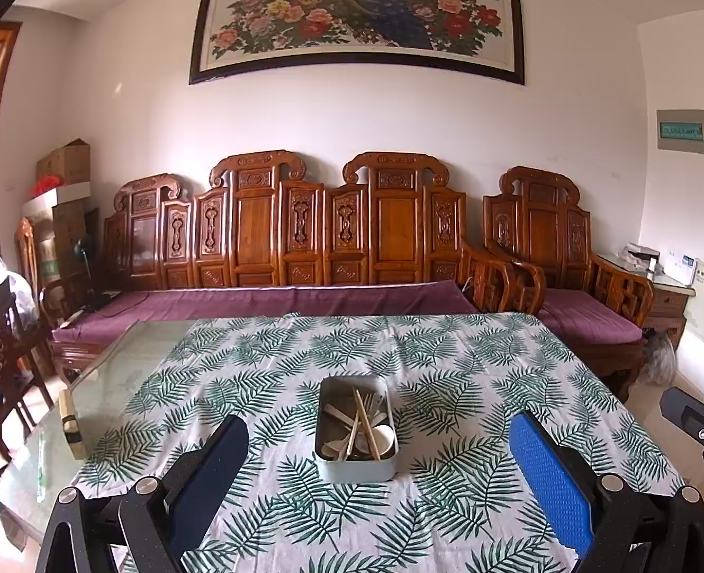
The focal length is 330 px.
Can you tell how far the leaf-print tablecloth at [380, 535] is from the camera?
=> 32.8 cm.
Give me the depth of the carved wooden sofa at [300, 250].
=> 158.7 cm.
Determine whether the grey rectangular box at [354, 467] is located at a distance greater than 20 cm from the camera.
=> Yes.
How far does the camera sit from point [468, 304]?
=> 130.8 cm.
